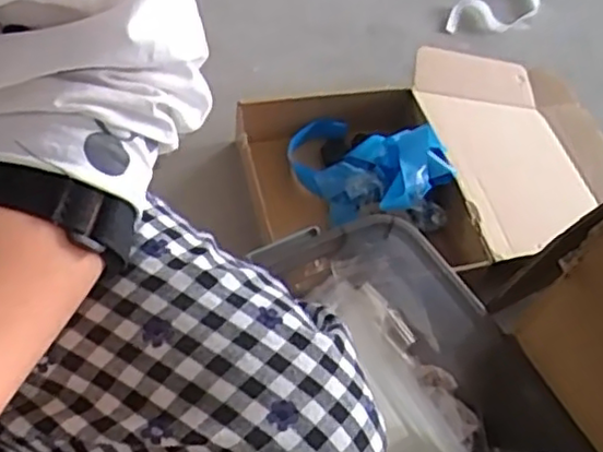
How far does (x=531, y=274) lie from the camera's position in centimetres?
68.9

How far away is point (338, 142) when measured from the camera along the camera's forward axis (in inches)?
43.86

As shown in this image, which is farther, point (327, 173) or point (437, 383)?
point (327, 173)

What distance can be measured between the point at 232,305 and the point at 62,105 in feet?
0.33

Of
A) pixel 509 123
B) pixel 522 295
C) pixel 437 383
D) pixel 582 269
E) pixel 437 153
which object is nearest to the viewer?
pixel 582 269

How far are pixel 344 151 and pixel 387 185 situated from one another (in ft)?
0.45

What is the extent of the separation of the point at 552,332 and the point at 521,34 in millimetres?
817

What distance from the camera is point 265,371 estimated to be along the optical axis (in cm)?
27.2

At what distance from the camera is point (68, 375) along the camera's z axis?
0.908 ft

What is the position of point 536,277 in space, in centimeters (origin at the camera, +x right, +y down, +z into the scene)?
(21.9, 4.8, 67.7)

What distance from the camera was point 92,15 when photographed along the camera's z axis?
249 millimetres

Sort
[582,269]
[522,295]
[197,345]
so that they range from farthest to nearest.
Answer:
[522,295], [582,269], [197,345]

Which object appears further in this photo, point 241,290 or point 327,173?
point 327,173

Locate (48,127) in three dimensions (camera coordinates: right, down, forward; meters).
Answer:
(-0.090, -0.035, 0.256)

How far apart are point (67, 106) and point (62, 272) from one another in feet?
0.19

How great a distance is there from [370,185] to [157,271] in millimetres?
722

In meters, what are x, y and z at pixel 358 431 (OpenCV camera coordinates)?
(0.022, 0.080, 0.282)

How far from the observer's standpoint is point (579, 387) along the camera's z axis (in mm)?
651

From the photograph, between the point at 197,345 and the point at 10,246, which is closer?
the point at 10,246

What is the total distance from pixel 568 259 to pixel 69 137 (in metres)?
0.48

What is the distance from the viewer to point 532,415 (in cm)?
69.9

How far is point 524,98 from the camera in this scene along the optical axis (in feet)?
4.02

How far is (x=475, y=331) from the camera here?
29.04 inches
